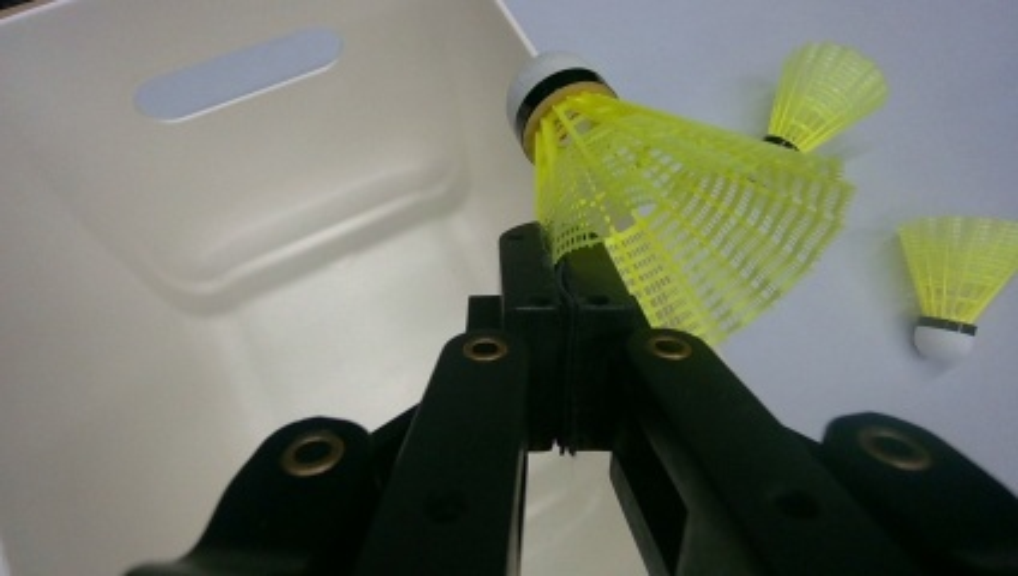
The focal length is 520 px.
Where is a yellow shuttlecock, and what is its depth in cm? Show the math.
Position in the image: (959, 248)
Edge pixels: (957, 217), (957, 358)
Size in the image = 358 − 217 = 141 px
Real size ≈ 8.0 cm
Depth = focal length × real size ÷ size in the image = 520 × 8.0 ÷ 141 = 29.5 cm
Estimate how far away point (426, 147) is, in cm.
32.1
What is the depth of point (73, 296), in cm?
27.6
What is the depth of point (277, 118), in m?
0.312
